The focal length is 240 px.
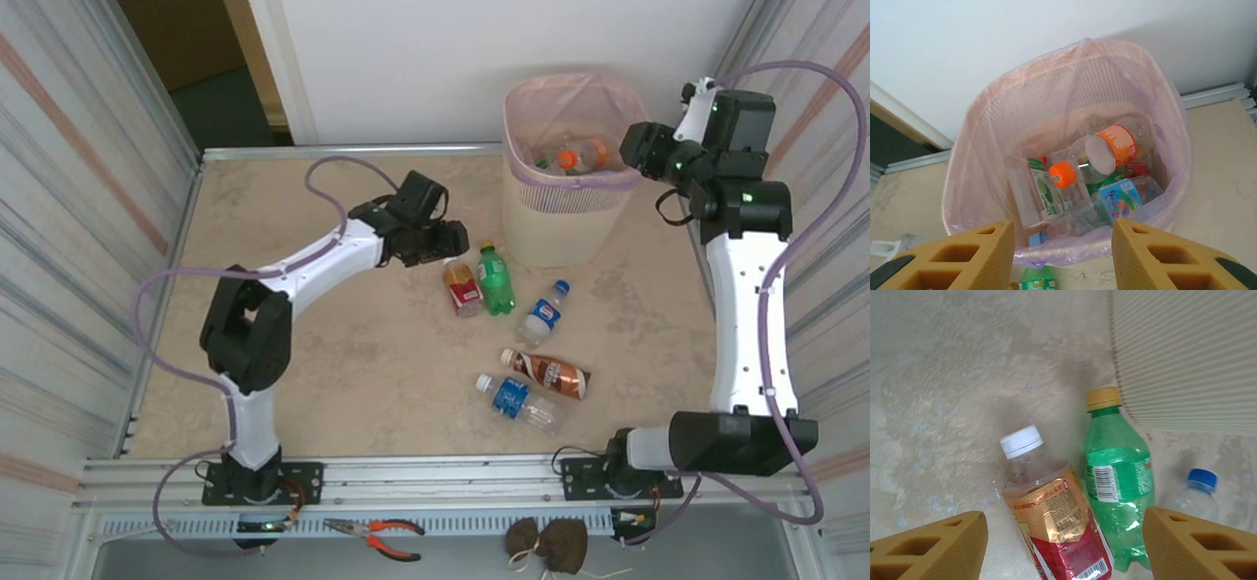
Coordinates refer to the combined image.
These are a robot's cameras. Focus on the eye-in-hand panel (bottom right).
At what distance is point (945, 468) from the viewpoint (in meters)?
0.18

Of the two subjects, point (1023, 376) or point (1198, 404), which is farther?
point (1023, 376)

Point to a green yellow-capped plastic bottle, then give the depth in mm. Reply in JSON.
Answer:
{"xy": [1117, 489], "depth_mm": 188}

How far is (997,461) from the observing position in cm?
20.1

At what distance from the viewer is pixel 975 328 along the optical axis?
0.20 m

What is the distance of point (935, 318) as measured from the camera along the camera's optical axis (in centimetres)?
18.2

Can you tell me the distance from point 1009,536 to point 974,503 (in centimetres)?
4.3

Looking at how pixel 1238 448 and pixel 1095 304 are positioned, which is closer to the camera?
pixel 1095 304

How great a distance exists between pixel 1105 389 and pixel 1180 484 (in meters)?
0.18

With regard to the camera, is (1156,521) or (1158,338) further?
(1158,338)

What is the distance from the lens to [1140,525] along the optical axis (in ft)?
0.64

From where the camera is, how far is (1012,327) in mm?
209

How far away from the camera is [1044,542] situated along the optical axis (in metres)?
0.16

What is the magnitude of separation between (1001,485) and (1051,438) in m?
0.06

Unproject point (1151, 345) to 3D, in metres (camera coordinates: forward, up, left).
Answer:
(0.206, 0.077, -0.079)

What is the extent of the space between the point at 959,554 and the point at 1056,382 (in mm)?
180

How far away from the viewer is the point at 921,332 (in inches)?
7.00

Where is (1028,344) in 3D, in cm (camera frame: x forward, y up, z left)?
(21.5, 8.1, 3.0)
